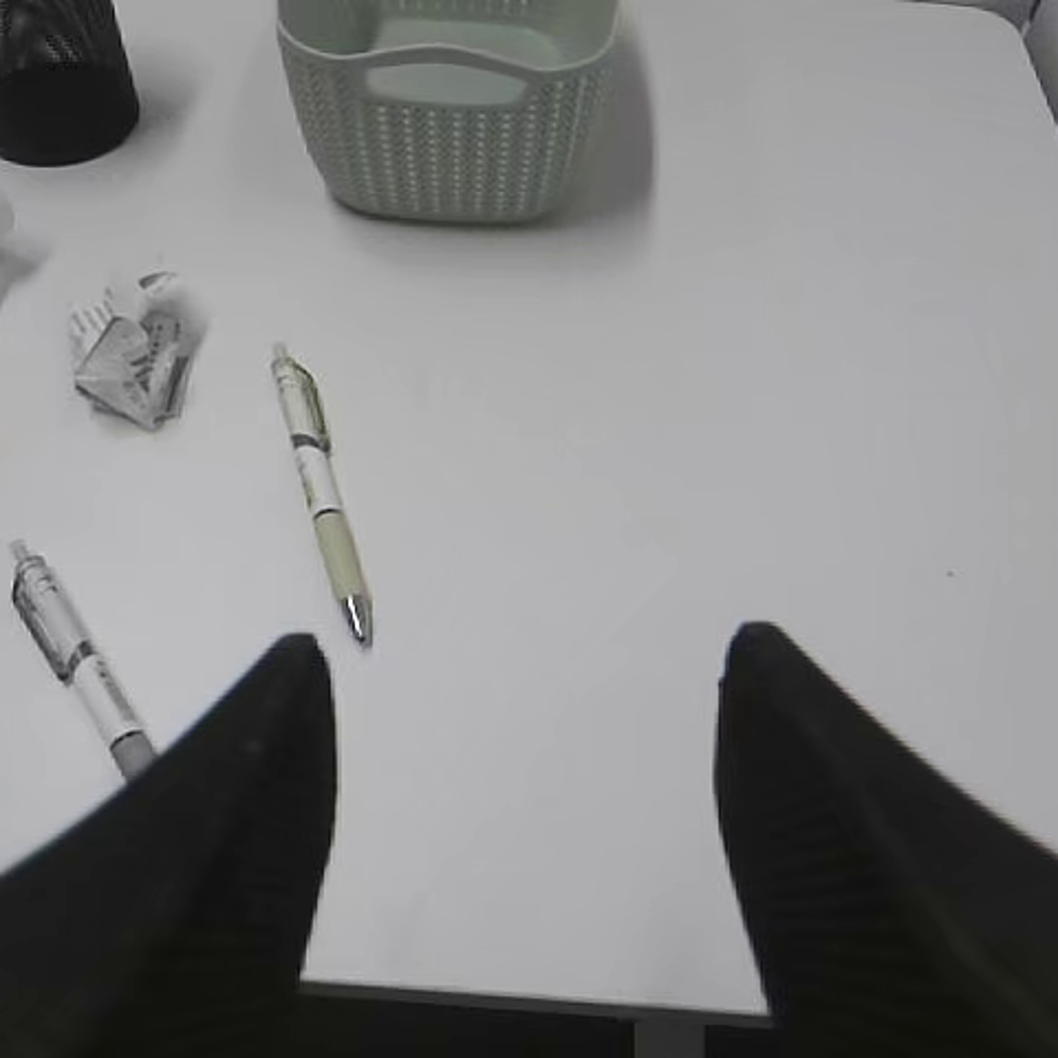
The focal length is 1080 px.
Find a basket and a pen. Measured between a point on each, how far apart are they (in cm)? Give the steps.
Basket: at (439, 109), depth ≈ 44.8 cm
Pen: at (298, 391), depth ≈ 43.7 cm
Offset in the image plane ≈ 13.0 cm
Depth offset = 44.8 - 43.7 = 1.1 cm
Total distance = sqrt(offset in the image plane^2 + depth offset^2) = sqrt(13.0^2 + 1.1^2) = 13.0 cm
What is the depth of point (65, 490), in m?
0.41
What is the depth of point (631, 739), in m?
0.36
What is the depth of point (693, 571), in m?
0.41
